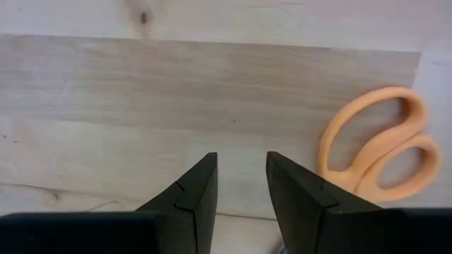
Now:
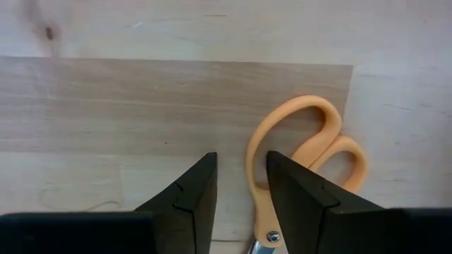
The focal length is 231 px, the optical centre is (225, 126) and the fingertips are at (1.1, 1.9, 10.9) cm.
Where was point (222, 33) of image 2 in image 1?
[298, 19]
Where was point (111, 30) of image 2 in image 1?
[197, 15]
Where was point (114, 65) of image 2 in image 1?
[196, 47]
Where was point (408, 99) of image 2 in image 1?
out of view
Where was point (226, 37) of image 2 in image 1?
[302, 23]
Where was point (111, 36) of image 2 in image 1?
[197, 20]
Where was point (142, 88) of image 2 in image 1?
[218, 69]
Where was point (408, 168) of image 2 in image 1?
out of view
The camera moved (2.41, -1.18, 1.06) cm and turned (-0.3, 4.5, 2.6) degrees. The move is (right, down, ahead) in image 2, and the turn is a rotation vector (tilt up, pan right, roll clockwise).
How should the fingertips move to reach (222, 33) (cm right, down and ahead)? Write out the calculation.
In image 1: (298, 19)
Lens distortion: small
Without the rotation = (298, 19) rotated by (0.3, -4.5, -2.6) degrees = (274, 17)
Shift in x = 274 − 222 = 52 px
Pixels from centre = 274 − 225 = 49 px
Depth = (focal length × move right − pixels from centre × move ahead) / shift = (231 × 2.41 − 49 × 1.06) / 52 = (556.71 − 51.94) / 52 = 504.77 / 52 = 9.7 cm
Right of the camera = (x − centre x) × depth / focal length = (222 − 225) × 9.7 / 231 = -0.1 cm
Down from the camera = (y − centre y) × depth / focal length = (33 − 126) × 9.7 / 231 = -3.9 cm
Offset = (right, down, depth) − fingertips = (-0.1, -3.9, 9.7) − (1.1, 1.9, 10.9) = (-1.2, -5.8, -1.2) cm
Between the fingers? no
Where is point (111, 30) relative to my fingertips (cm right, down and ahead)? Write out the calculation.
In image 1: (197, 15)
Lens distortion: small
Without the rotation = (197, 15) rotated by (0.3, -4.5, -2.6) degrees = (173, 14)
Shift in x = 173 − 111 = 62 px
Pixels from centre = 173 − 225 = -52 px
Depth = (focal length × move right − pixels from centre × move ahead) / shift = (231 × 2.41 − (-52) × 1.06) / 62 = (556.71 − (-55.12)) / 62 = 611.83 / 62 = 9.9 cm
Right of the camera = (x − centre x) × depth / focal length = (111 − 225) × 9.9 / 231 = -4.9 cm
Down from the camera = (y − centre y) × depth / focal length = (30 − 126) × 9.9 / 231 = -4.1 cm
Offset = (right, down, depth) − fingertips = (-4.9, -4.1, 9.9) − (1.1, 1.9, 10.9) = (-6.0, -6.0, -1.0) cm
Between the fingers? no
